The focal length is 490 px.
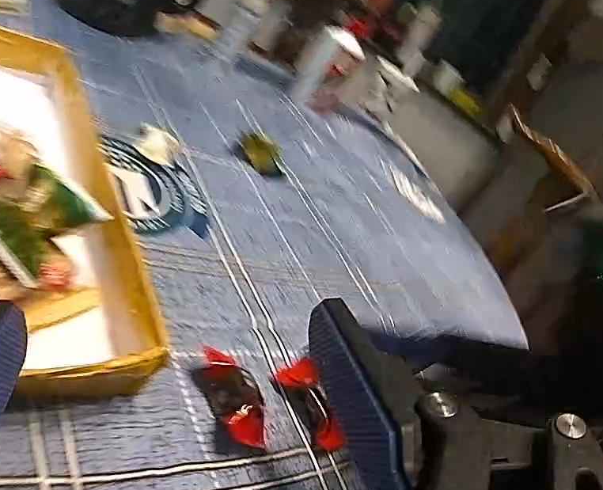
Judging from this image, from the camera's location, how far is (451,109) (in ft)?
6.41

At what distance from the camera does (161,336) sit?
20.8cm

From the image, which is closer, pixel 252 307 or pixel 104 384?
pixel 104 384

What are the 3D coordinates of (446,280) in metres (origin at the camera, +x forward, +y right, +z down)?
(0.632, 0.195, 0.050)

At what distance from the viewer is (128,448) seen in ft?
0.66

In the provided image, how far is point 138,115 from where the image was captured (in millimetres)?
445

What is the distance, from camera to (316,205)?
545mm

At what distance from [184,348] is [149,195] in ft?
0.46

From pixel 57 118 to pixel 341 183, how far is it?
397 millimetres

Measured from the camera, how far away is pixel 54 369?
16.7 cm

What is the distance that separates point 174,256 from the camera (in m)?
0.33

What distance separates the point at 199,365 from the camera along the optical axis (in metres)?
0.27

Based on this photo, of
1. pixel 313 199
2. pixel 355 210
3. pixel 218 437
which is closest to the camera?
pixel 218 437

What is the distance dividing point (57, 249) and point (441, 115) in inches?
76.79

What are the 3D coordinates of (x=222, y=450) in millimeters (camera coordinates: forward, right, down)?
(235, -35, 107)

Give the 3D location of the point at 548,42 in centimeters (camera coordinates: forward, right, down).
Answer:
(178.7, 111.9, -78.7)

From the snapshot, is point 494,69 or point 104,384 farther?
point 494,69

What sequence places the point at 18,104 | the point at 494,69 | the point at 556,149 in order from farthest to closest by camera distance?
the point at 494,69 → the point at 556,149 → the point at 18,104

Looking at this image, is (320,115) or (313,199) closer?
(313,199)

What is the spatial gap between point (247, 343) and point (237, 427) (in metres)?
0.07

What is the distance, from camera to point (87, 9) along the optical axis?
550 mm

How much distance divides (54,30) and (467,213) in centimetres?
123.2

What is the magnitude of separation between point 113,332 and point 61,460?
79mm
